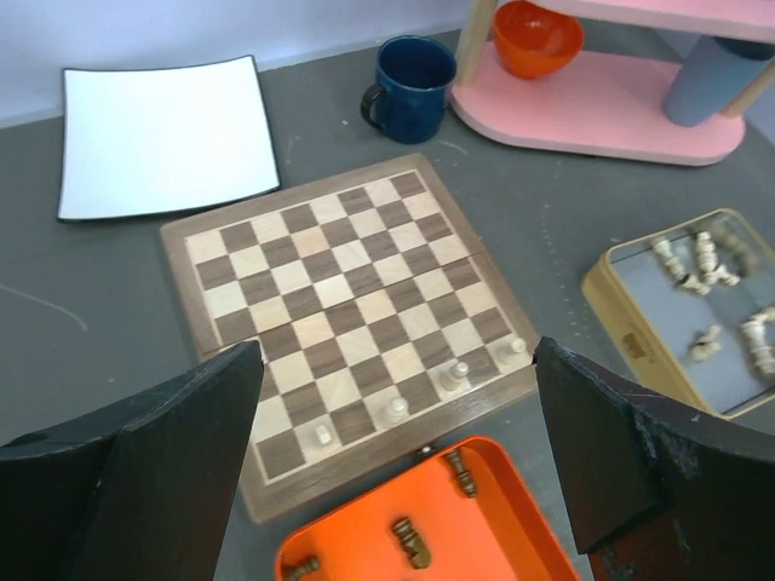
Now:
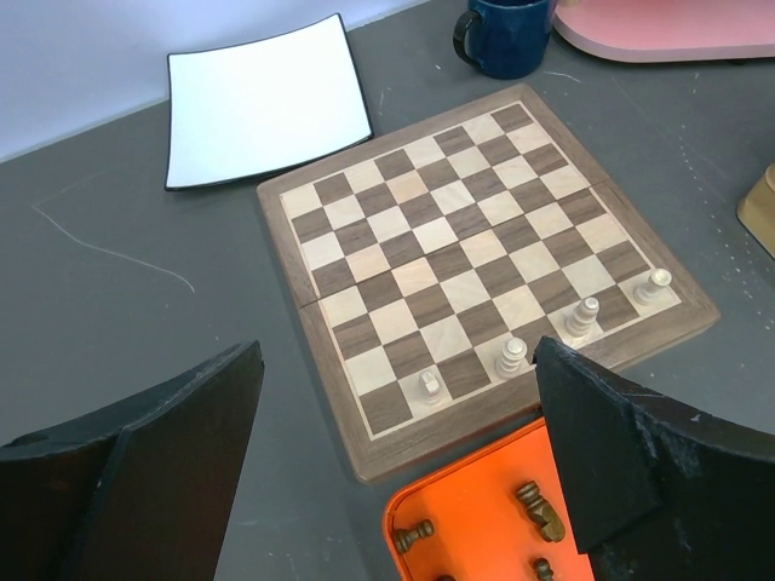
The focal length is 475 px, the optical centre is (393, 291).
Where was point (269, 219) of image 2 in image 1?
[172, 263]
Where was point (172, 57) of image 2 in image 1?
[69, 72]
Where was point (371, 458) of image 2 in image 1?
[265, 501]
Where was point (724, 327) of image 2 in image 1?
hidden
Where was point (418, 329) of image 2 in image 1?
[314, 380]
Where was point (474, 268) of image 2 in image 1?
[366, 324]
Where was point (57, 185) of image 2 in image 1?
out of view
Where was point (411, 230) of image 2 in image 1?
[312, 285]
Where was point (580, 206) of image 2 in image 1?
[460, 273]
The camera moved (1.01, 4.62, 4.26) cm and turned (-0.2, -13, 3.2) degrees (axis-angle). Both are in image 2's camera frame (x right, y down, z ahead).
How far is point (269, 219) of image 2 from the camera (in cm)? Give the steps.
Match in image 1: (172, 263)
Lens distortion: small
With the camera's turn undone = (172, 263) rotated by (0.2, 13, -3.2) degrees = (291, 272)
Disparity in y = 272 - 219 = 53 px
Pixels from centre = 272 - 291 = -19 px
Depth = (focal length * move down - pixels from centre * move ahead) / disparity = (475 * 4.62 - (-19) * 4.26) / 53 = (2194.5 - (-80.94)) / 53 = 2275.44 / 53 = 42.9 cm
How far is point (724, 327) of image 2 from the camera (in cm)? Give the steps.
Match in image 1: hidden, so can't triangulate
Estimated depth ≈ 36.3 cm
